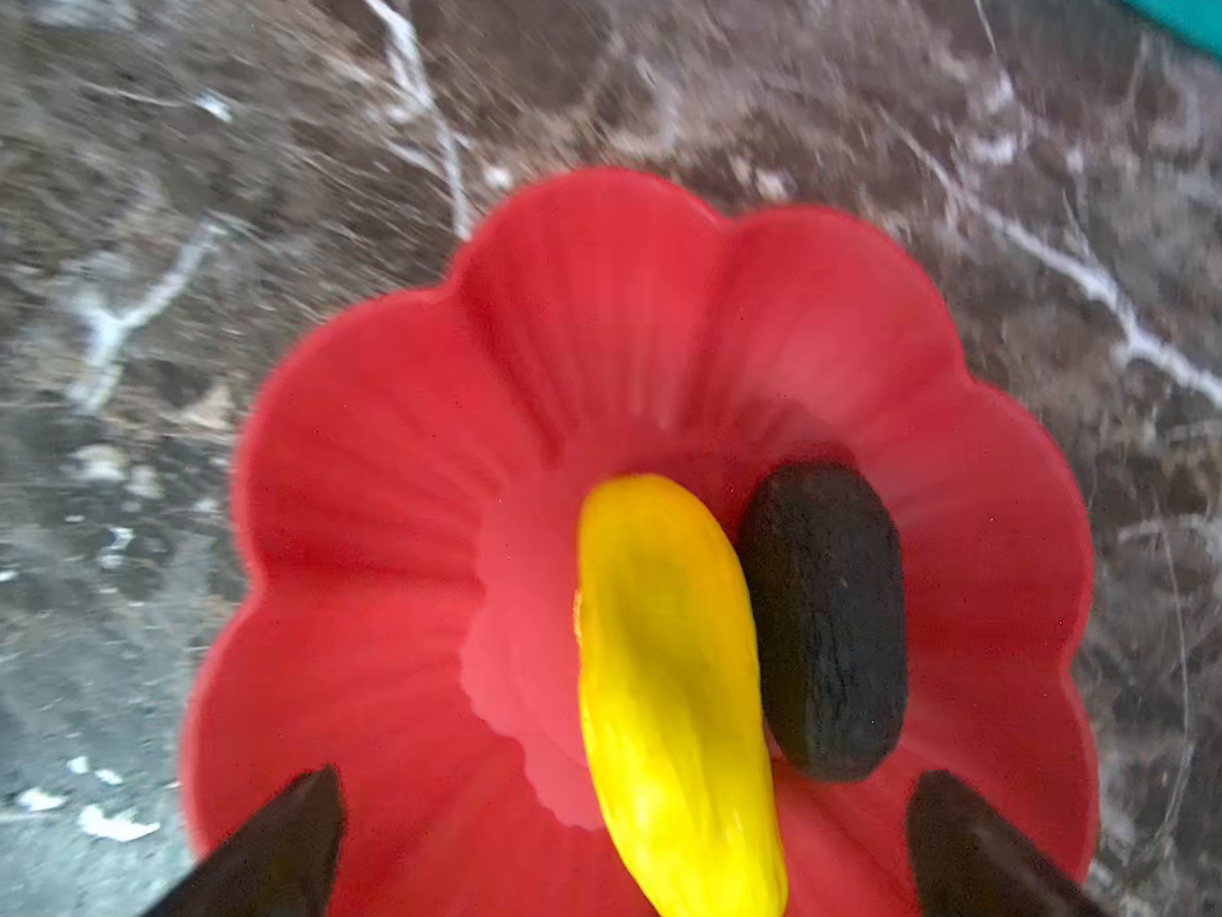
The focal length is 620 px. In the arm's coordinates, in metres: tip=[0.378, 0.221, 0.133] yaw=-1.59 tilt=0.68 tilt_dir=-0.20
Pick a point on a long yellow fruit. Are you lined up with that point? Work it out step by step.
Long yellow fruit: at (666, 622)
Where the gripper would land if it went straight down: (573, 701)
Error right in the picture ≈ 0.024 m
Error up in the picture ≈ 0.020 m
Picture right, in the arm's axes = (cos(yaw), sin(yaw)) = (cos(-1.59), sin(-1.59)) = (-0.019, -1.000)
Picture up, in the arm's axes = (-sin(yaw), cos(yaw)) = (1.000, -0.019)
Move = error right · picture right + error up · picture up = 0.024 · (-0.019, -1.000) + 0.020 · (1.000, -0.019) = (0.020, -0.024) m
Goal = tip + move = (0.378, 0.221) + (0.020, -0.024) = (0.398, 0.197) m
Distance to move = √(0.020² + (-0.024)²) = 0.031 m
Lined up (within 0.02 m)? 0.031 ≥ 0.02, so no
